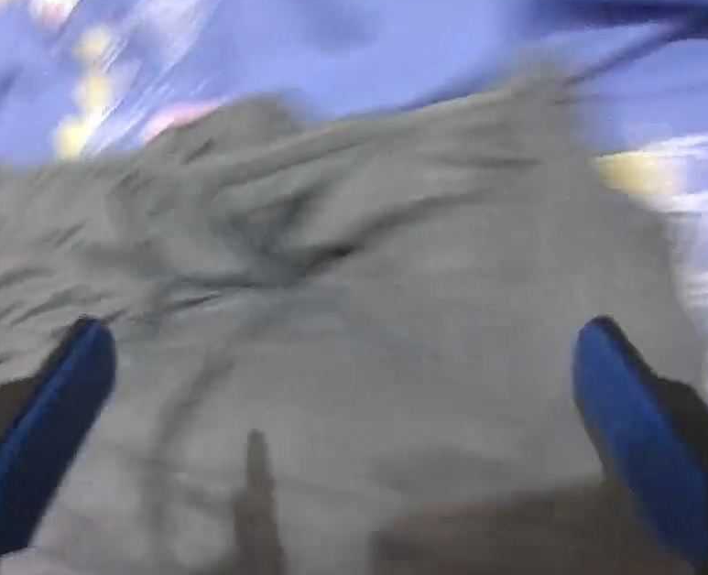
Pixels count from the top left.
### Which is farther out, the spot at pixel 696,272 or the spot at pixel 266,123?
1. the spot at pixel 266,123
2. the spot at pixel 696,272
1

### the spot at pixel 358,211 vs the spot at pixel 65,371, which is further away
1. the spot at pixel 358,211
2. the spot at pixel 65,371
1

### Order the spot at pixel 225,119 and the spot at pixel 188,545 by distance to the camera: which is closest?
1. the spot at pixel 188,545
2. the spot at pixel 225,119
1

### what is distance of the spot at pixel 129,235 to the camera
1. 11 inches
2. 20 inches
1

### Based on this photo, what's the distance between the spot at pixel 188,545 and the spot at pixel 129,235?
1. 6 inches
2. 3 inches
3. 2 inches
1

### What distance separates the spot at pixel 358,211 from the spot at pixel 696,272?
1. 6 inches
2. 11 inches
1

### Let me check the distance from the spot at pixel 225,119 to the spot at pixel 266,123. A rough figure will do.
1 inch

